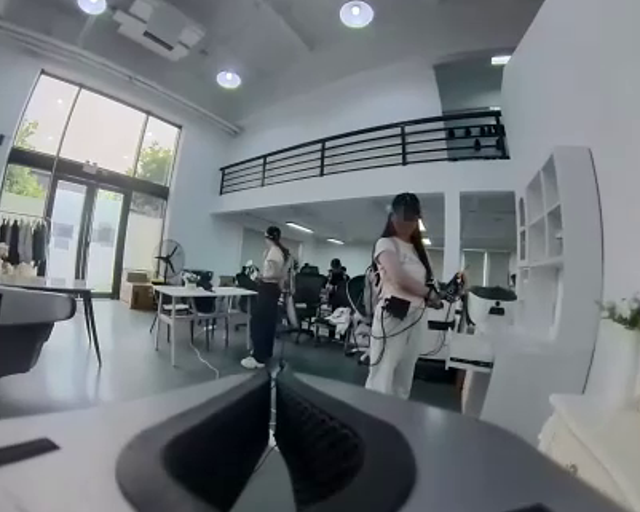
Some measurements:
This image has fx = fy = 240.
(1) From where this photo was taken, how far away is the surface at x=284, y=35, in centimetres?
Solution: 402 centimeters.
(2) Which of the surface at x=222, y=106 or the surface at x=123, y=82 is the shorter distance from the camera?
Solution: The surface at x=123, y=82.
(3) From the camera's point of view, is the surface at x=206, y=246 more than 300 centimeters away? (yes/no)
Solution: Yes.
